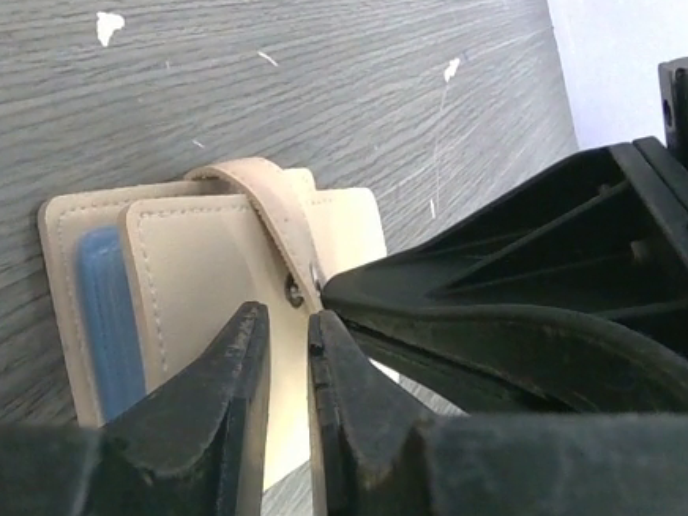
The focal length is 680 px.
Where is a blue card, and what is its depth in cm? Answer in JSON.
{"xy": [106, 317], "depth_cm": 13.7}
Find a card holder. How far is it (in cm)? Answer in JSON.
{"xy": [180, 270], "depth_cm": 14.0}
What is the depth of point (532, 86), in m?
0.49
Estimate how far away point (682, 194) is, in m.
0.12
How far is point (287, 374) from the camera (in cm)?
16.7
